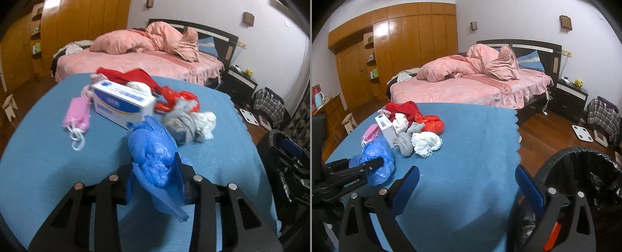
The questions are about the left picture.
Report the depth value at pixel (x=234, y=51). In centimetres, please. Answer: 135.8
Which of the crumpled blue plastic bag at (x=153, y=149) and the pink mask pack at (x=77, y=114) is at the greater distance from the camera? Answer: pink mask pack
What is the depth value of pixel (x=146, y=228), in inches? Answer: 3.6
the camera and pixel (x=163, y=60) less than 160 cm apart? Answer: Yes.
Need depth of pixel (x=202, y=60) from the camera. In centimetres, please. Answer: 111.9
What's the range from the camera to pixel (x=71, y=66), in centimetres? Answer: 56.8
